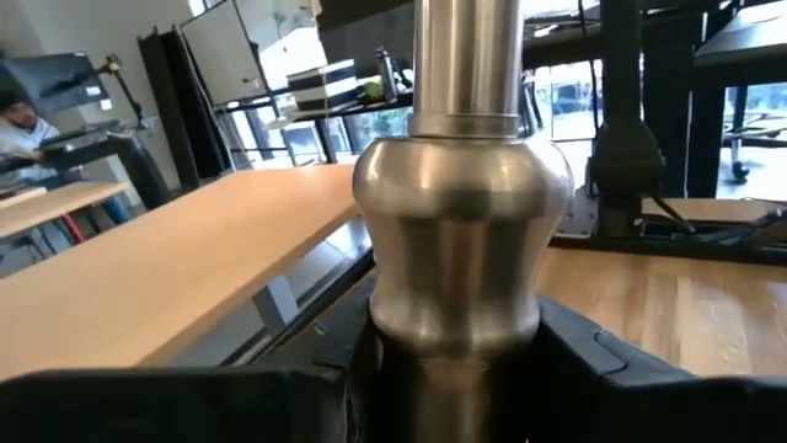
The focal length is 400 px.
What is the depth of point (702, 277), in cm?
49.9
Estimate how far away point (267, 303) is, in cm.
107.4
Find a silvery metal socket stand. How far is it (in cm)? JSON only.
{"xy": [462, 188], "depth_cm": 6.6}
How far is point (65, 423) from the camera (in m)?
0.038
